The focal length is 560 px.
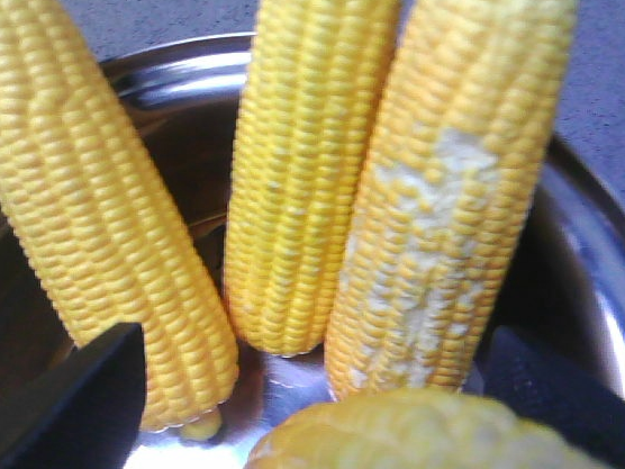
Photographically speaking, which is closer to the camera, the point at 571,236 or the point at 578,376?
the point at 578,376

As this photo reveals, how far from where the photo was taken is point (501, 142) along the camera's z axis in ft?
0.466

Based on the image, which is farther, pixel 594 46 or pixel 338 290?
pixel 594 46

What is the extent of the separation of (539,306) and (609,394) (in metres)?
0.089

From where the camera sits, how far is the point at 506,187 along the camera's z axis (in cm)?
14.9

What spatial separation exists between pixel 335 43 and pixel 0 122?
9.7 centimetres

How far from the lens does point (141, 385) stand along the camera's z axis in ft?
0.367

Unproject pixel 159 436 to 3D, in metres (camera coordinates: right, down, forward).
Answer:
(-0.059, 0.079, 0.220)

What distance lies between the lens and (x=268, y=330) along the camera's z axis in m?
0.199

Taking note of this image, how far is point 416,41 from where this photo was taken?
145mm

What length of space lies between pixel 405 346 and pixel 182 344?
0.072m

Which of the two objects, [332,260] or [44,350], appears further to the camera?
[44,350]

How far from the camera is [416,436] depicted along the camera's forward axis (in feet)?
0.276

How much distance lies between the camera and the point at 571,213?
166mm

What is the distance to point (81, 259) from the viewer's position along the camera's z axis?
0.171 metres

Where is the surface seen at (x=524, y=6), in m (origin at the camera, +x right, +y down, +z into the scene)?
(0.049, -0.053, 0.129)

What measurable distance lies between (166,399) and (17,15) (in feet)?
0.404

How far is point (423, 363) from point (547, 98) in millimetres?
86

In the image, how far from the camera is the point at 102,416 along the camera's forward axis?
94 mm

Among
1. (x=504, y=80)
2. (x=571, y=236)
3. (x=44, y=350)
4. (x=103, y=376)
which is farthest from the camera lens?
(x=44, y=350)

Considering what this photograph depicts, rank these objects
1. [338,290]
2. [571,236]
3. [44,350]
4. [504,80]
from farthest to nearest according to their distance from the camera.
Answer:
[44,350] → [338,290] → [571,236] → [504,80]

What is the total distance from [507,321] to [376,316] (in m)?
0.049

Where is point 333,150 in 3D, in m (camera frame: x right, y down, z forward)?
(0.007, -0.026, 0.170)
